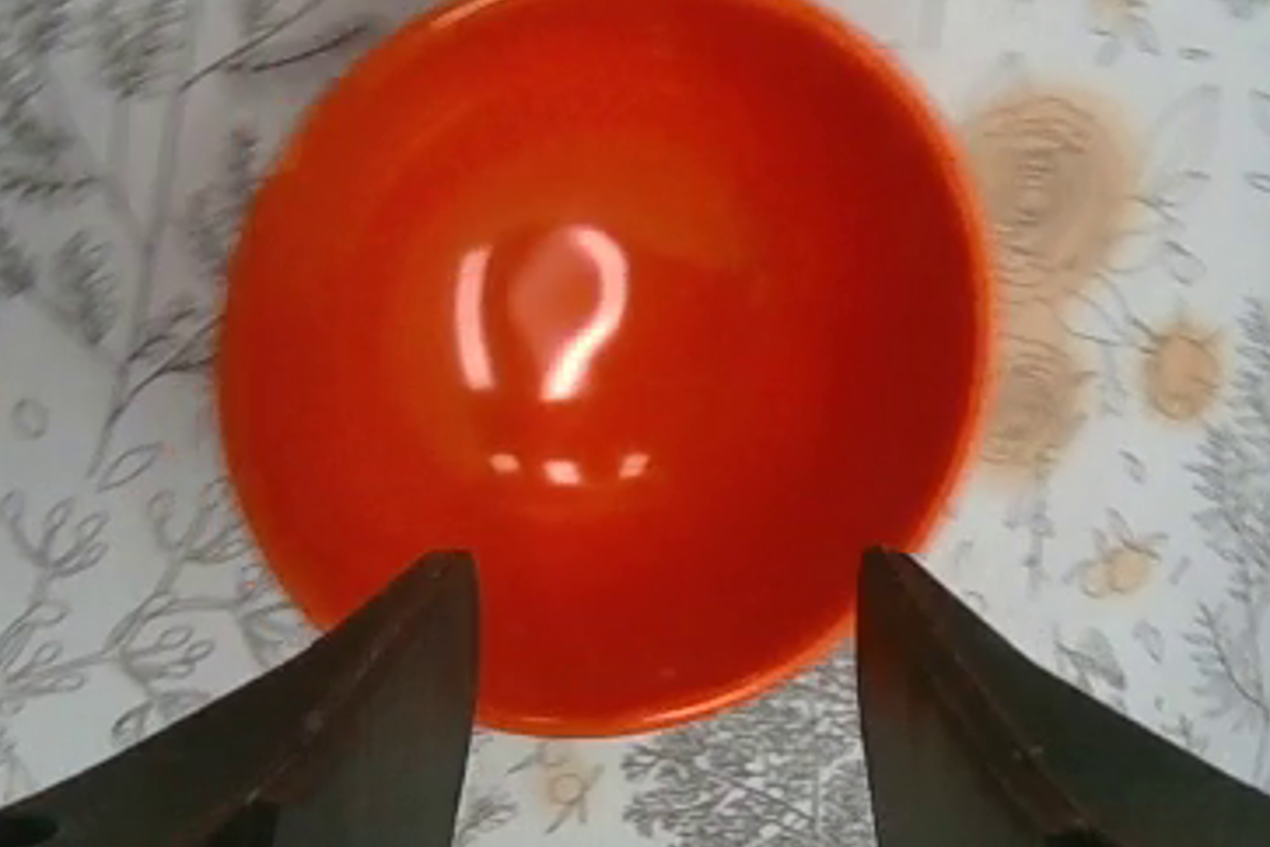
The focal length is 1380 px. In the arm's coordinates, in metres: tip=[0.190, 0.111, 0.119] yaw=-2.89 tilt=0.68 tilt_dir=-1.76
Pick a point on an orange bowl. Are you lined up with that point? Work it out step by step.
Orange bowl: pixel (610, 295)
Where the gripper would land if lowered straight down: (493, 379)
Offset right in the picture ≈ 0.021 m
Offset up in the picture ≈ 0.013 m
Picture right, in the arm's axes = (cos(yaw), sin(yaw)) = (cos(-2.89), sin(-2.89)) = (-0.969, -0.249)
Picture up, in the arm's axes = (-sin(yaw), cos(yaw)) = (0.249, -0.969)
Move = offset right × picture right + offset up × picture up = 0.021 × (-0.969, -0.249) + 0.013 × (0.249, -0.969) = (-0.017, -0.018) m
New position = tip + move = (0.190, 0.111) + (-0.017, -0.018) = (0.173, 0.093) m
Distance to move = √((-0.017)² + (-0.018)²) = 0.025 m
Lined up (within 0.02 m)? 0.025 ≥ 0.02, so no
